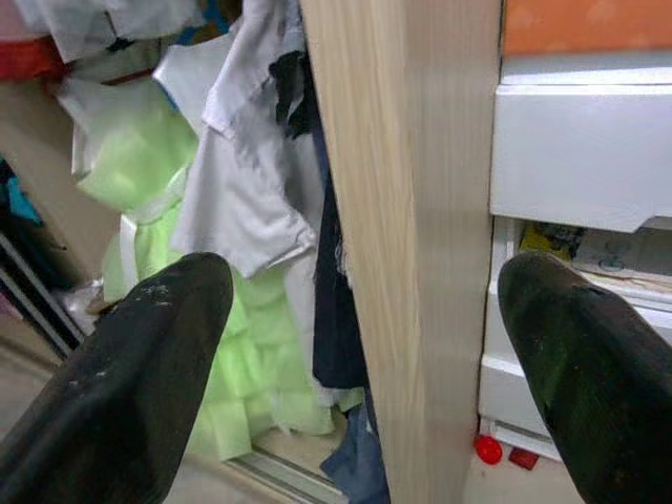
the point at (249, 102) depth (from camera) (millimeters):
441
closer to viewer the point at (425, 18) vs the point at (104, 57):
point at (425, 18)
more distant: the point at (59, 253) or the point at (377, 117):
point at (59, 253)
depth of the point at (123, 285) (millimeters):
669
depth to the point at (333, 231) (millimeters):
333
